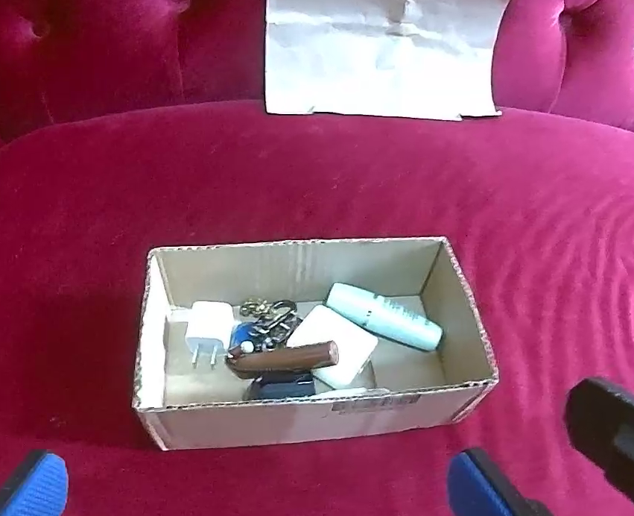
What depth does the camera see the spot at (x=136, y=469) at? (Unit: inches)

Its depth is about 10.5 in.

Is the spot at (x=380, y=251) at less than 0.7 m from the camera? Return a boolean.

True

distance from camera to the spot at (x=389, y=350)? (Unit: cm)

Maybe 33.5 cm.

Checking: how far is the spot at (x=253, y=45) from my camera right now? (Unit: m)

0.528 m or so.

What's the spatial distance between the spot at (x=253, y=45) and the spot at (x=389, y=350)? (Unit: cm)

I'd say 41.0 cm.

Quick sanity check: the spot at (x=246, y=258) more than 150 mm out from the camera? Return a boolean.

True

